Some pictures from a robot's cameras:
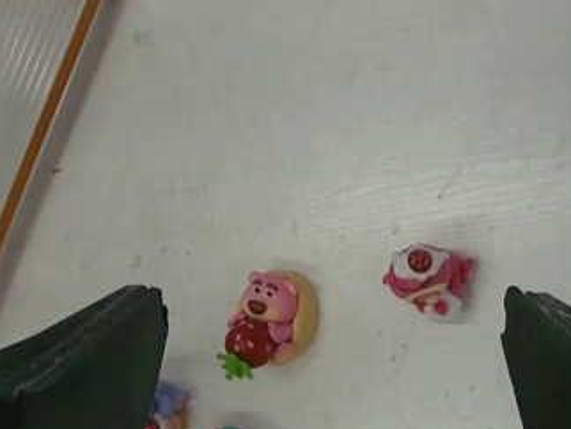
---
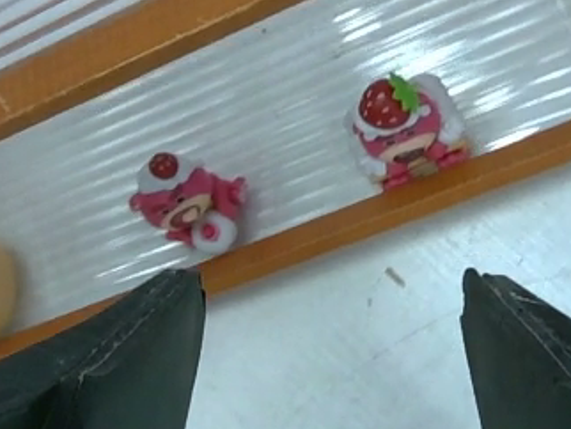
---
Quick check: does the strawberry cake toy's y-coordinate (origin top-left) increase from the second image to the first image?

yes

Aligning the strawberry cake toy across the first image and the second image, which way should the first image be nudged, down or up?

up

